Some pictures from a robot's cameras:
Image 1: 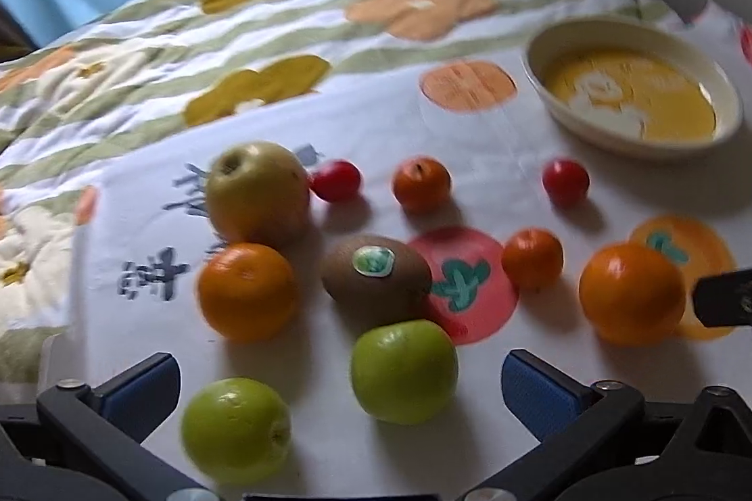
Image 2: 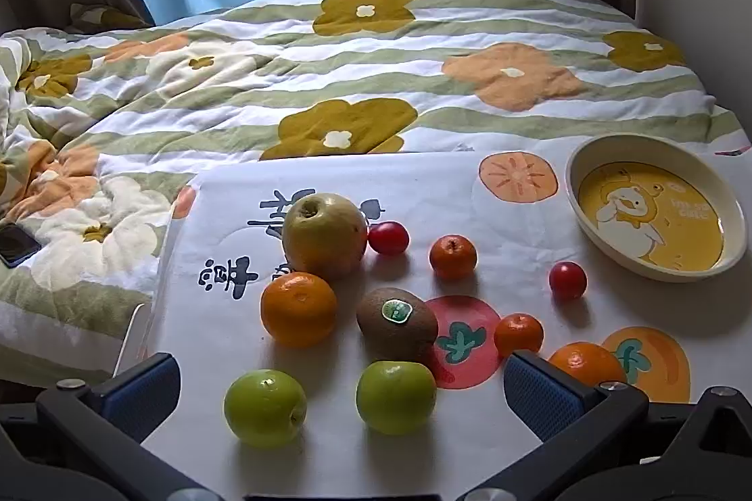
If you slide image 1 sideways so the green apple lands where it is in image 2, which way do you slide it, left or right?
left

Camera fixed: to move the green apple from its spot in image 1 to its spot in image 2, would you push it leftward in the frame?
yes

